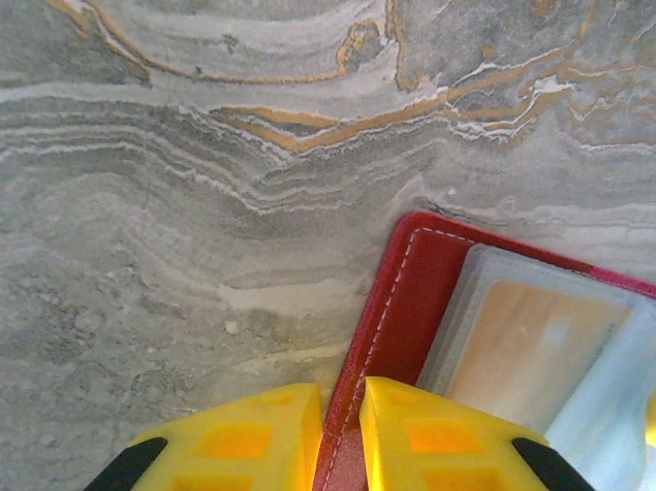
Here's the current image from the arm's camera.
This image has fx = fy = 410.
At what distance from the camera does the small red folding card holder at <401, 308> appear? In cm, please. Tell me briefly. About 8.9 centimetres from the camera.
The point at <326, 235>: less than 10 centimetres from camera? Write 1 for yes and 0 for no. 1
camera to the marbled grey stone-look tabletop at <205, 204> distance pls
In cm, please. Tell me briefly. Depth: 7.0 centimetres.
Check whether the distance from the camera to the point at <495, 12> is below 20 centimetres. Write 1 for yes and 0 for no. 1
